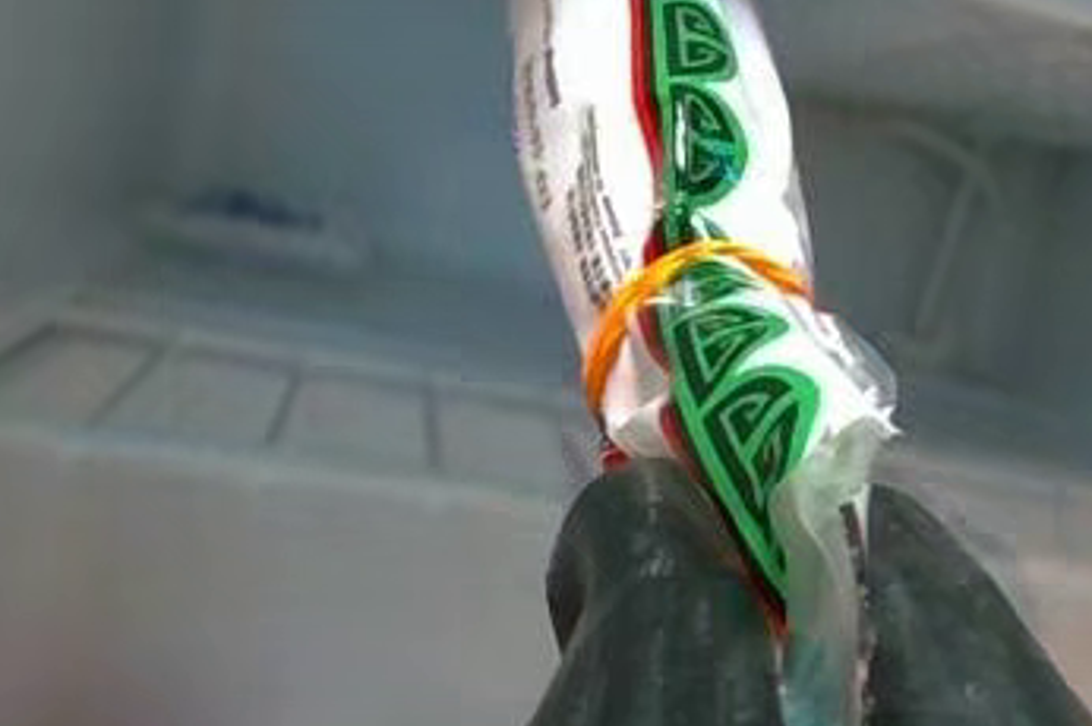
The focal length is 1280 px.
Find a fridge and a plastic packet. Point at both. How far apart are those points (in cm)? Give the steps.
Fridge: at (127, 430), depth ~ 23.3 cm
Plastic packet: at (651, 115), depth ~ 11.9 cm
Difference in the image plane ~ 10.2 cm
Depth difference = 23.3 - 11.9 = 11.4 cm
Straight-line distance = sqrt(difference in the image plane**2 + depth difference**2) = sqrt(10.2**2 + 11.4**2) = 15.3 cm
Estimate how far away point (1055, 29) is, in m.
0.24
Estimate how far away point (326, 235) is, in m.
0.41
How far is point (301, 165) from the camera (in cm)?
42.0
